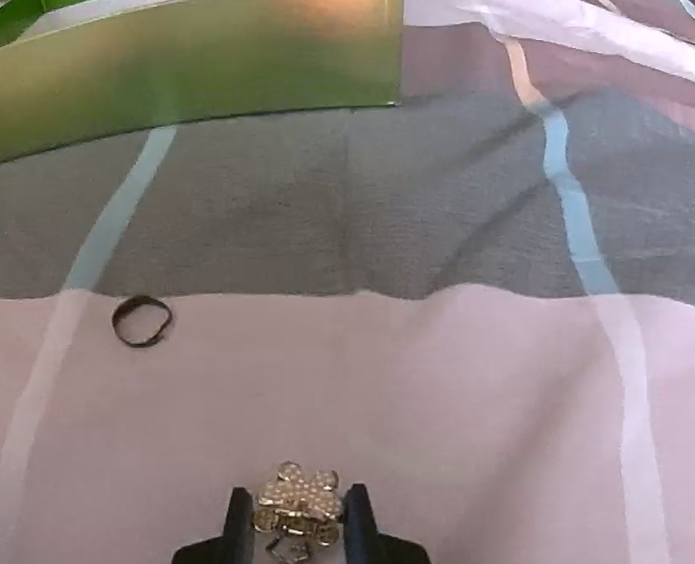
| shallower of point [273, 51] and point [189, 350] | Point [189, 350]. |
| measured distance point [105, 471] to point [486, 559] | 11 cm. |
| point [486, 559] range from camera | 12 cm. |
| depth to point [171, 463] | 14 cm. |
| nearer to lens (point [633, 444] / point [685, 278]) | Point [633, 444]. |
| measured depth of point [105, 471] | 13 cm. |
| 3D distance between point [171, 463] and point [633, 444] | 15 cm. |
